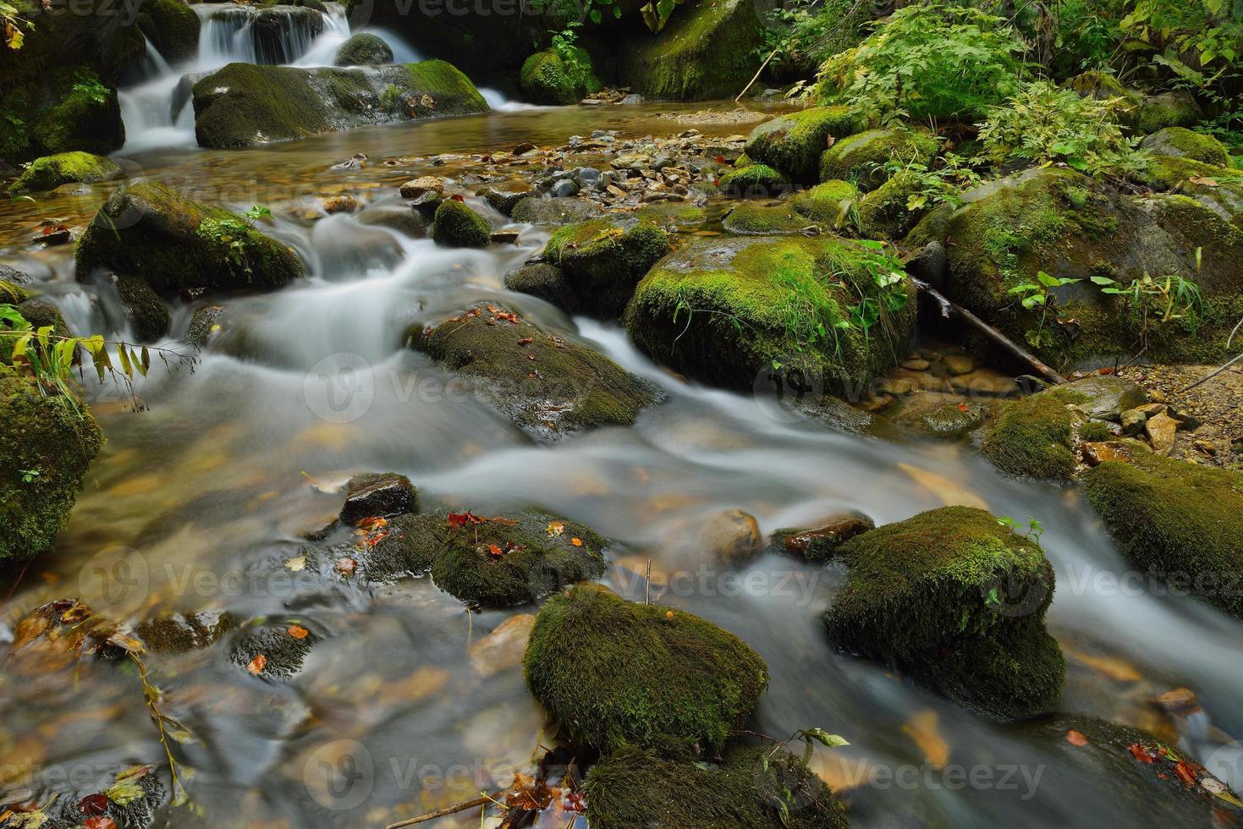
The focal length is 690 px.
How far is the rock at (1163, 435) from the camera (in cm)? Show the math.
Edges: (1162, 411), (1162, 453)
Real size ≈ 24.3 cm
Apparent size = 453 - 411 = 42 px
Depth = focal length × real size / apparent size = 690 × 24.3 / 42 = 399.2 cm
